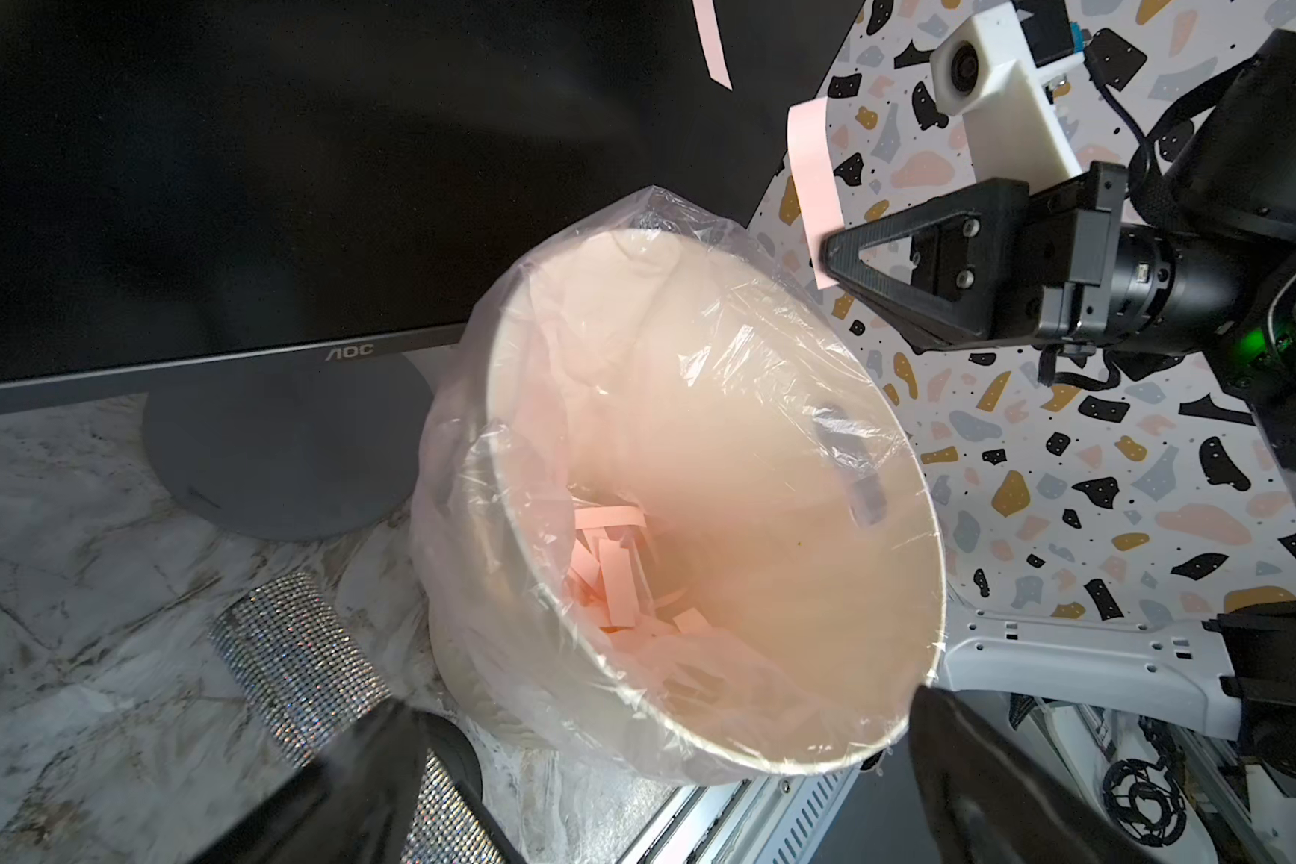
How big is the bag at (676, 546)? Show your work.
Actual span ≈ 24.6 cm
Edge pixels: (641, 191), (701, 785)
Span in the image = sqrt((701 - 641)^2 + (785 - 191)^2) = 597 px
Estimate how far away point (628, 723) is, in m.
0.16
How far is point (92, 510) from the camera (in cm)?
33.5
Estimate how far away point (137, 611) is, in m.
0.32
